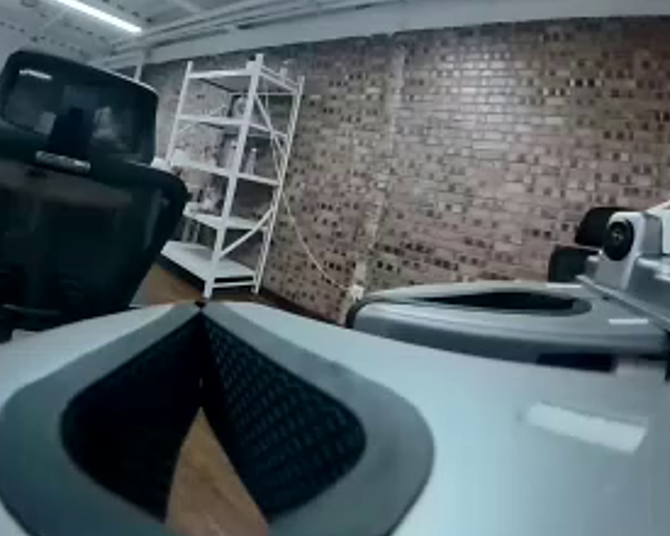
the spot at (220,93) distance from viewpoint (feet): 11.8
can see the office chair: true
